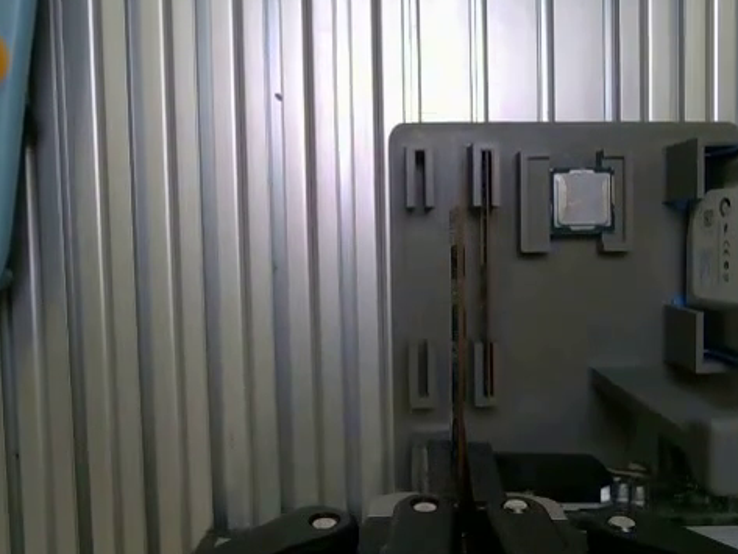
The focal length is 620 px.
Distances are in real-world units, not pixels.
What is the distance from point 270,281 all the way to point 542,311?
158 mm

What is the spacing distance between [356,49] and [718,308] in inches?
9.63

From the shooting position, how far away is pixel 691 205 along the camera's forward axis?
1.091 ft

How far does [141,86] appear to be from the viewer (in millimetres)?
360

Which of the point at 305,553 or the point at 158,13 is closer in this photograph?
the point at 305,553

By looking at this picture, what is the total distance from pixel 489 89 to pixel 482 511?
0.932 feet

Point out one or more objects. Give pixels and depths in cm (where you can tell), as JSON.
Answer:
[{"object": "holder", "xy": [537, 359], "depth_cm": 35.2}, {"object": "ram", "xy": [459, 312]}, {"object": "table", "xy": [227, 281], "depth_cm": 36.3}]

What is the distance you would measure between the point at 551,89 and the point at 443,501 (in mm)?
290

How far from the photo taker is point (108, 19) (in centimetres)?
36.0

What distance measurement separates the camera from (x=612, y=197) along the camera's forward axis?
33.5 centimetres

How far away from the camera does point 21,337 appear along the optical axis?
0.370m

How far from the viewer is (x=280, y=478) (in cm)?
36.8

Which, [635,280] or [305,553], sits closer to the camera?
[305,553]

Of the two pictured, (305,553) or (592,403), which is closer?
(305,553)

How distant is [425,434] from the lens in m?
0.358

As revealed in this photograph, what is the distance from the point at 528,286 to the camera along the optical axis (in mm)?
350

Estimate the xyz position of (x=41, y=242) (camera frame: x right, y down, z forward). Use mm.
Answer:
(-188, -20, 366)

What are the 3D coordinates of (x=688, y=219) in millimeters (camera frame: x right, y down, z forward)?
(184, -33, 341)
